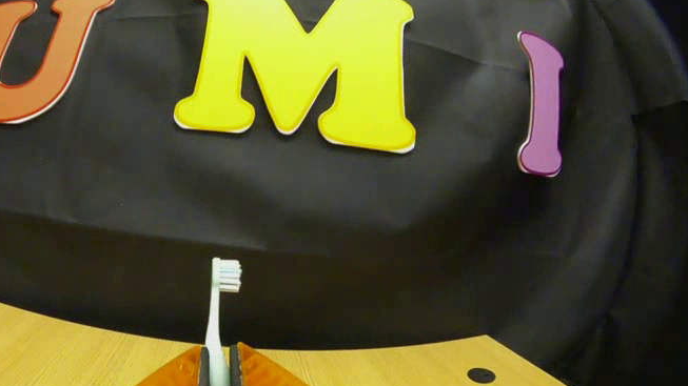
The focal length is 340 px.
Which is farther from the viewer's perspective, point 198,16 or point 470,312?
point 470,312

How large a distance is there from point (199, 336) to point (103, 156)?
0.326 metres

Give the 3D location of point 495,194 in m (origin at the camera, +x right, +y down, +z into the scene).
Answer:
(0.268, -0.001, 0.544)

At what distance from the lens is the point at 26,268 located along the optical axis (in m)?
0.311

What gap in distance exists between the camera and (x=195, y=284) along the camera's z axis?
404mm

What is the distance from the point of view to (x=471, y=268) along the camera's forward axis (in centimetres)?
55.3

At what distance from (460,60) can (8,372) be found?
0.816 metres

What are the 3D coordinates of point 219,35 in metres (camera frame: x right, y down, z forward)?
(-0.156, -0.261, 0.411)

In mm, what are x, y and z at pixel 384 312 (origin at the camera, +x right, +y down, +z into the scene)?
(75, 210, 507)

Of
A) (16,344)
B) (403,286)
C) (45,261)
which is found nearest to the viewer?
(16,344)

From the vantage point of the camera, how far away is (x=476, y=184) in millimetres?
528

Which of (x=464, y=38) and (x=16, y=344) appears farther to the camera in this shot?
(x=464, y=38)

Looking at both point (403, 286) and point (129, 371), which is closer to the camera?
point (129, 371)

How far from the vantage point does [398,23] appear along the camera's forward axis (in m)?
0.495

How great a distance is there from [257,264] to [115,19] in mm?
477

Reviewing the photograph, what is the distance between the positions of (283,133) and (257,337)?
1.100 feet

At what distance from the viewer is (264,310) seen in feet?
1.451

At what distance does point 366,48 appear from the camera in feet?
1.557

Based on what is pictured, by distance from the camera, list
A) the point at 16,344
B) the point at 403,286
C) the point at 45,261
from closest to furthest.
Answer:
the point at 16,344 < the point at 45,261 < the point at 403,286

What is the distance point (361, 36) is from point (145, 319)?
578 mm

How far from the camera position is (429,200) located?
49.9 cm

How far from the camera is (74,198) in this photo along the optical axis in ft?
1.108

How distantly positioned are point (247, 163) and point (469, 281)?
0.438 meters
